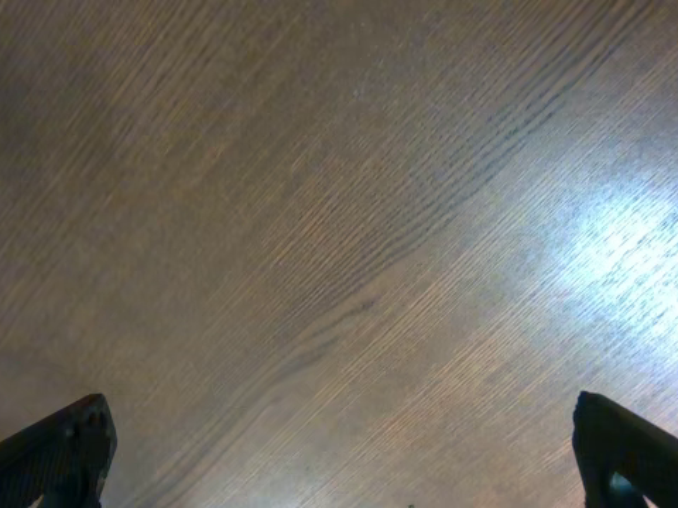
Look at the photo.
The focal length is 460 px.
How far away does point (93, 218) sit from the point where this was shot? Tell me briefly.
Close to 0.280 m.
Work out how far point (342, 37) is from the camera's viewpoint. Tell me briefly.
0.253 m.
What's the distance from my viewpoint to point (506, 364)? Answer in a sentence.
I'd estimate 0.310 m.
